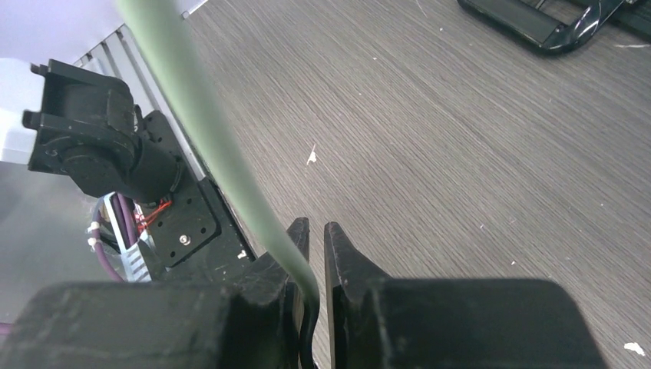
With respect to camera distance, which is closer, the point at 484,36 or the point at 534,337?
the point at 534,337

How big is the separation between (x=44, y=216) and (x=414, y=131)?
1.540 feet

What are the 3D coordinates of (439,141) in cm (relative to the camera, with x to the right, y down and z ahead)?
(10.8, -4.3, 30.2)

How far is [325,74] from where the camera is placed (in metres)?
0.368

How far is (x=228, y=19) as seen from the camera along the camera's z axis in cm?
45.1

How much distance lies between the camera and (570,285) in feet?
0.775

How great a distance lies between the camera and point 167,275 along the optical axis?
33.3 centimetres

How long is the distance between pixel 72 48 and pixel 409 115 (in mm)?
530

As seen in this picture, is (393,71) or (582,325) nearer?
(582,325)

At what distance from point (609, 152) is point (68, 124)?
407mm

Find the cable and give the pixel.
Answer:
(207, 131)

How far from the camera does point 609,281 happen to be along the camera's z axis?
23.0 cm

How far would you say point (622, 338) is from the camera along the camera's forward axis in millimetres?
218

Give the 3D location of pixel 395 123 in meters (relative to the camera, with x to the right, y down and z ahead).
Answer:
(0.072, -0.063, 0.322)

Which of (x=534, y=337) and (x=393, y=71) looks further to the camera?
(x=393, y=71)

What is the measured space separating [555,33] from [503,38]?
46 mm

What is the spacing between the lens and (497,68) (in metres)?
0.310

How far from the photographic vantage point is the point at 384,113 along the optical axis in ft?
1.081
